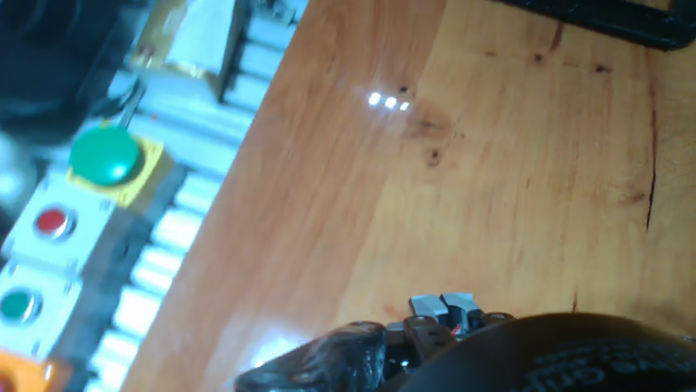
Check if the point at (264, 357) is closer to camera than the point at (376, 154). Yes
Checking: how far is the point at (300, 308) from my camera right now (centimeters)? About 48.0 centimetres
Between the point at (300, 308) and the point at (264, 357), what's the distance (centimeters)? About 5.5 centimetres
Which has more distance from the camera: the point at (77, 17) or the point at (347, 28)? The point at (347, 28)
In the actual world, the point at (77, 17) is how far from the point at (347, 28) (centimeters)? About 29.0 centimetres
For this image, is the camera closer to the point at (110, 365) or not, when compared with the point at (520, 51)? Yes
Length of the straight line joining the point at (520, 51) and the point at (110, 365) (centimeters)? About 55.4 centimetres
